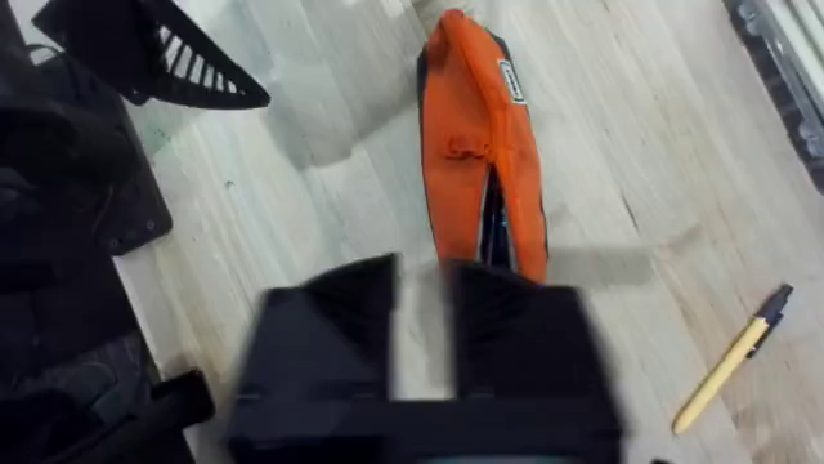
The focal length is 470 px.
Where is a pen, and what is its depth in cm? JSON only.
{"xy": [731, 358], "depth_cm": 37.5}
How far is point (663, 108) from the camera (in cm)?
39.4
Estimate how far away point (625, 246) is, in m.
0.395
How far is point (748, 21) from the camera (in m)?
0.366
